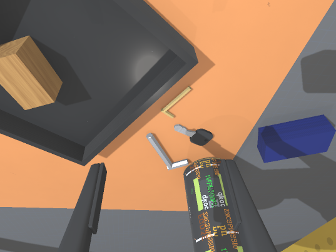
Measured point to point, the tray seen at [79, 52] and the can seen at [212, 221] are eight inches apart.
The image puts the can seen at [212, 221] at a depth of nine inches.
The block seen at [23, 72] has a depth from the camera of six inches.
